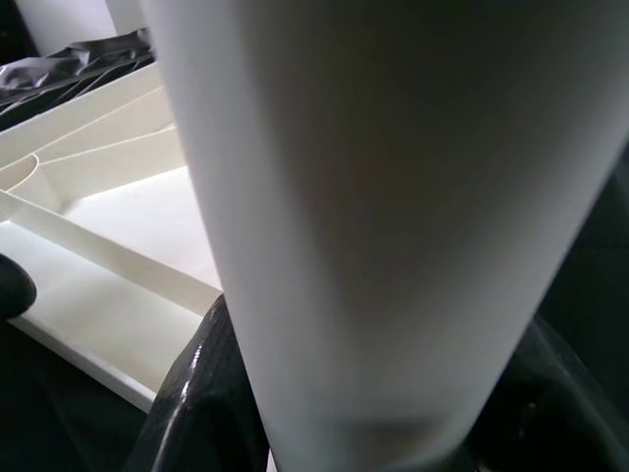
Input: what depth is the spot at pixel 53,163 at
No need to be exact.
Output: Roughly 25 cm
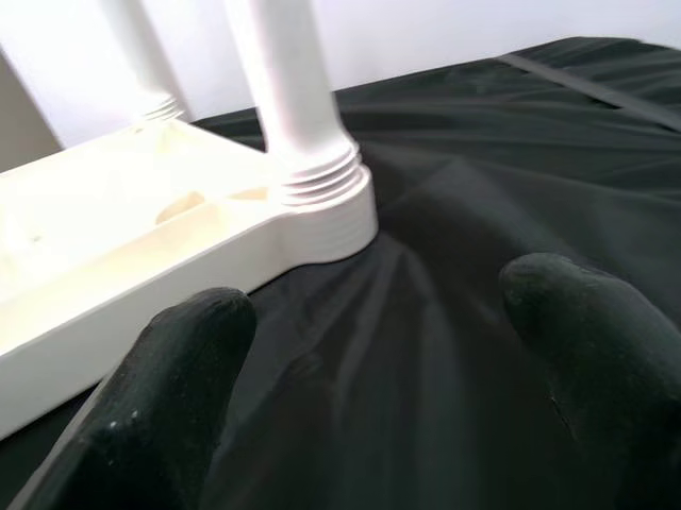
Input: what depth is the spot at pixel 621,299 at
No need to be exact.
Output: Roughly 7 cm
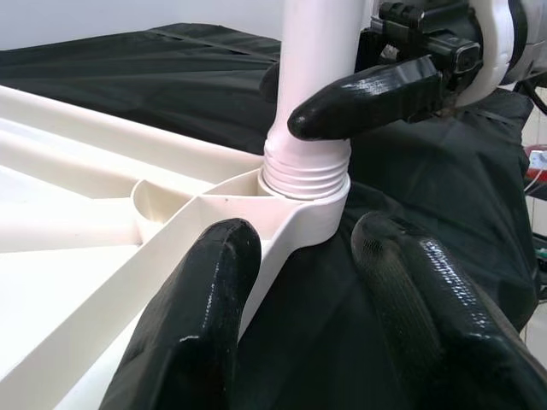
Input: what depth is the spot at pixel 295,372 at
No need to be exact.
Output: Roughly 15 cm
